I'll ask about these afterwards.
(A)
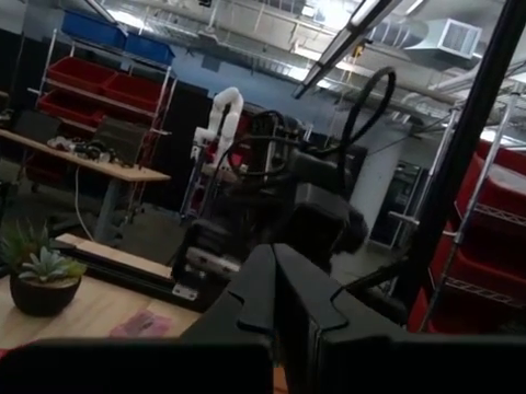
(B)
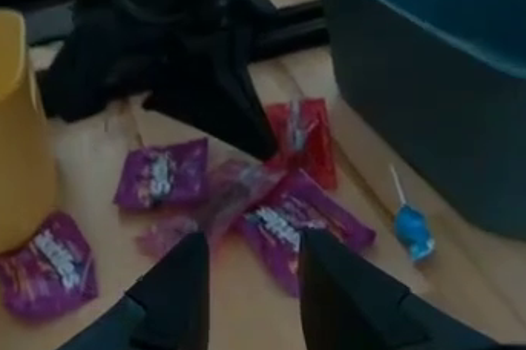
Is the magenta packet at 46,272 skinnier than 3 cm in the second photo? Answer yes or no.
no

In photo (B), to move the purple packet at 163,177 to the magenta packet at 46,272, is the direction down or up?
down

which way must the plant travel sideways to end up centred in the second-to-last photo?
right

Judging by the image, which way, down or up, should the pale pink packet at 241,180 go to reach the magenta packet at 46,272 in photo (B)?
down

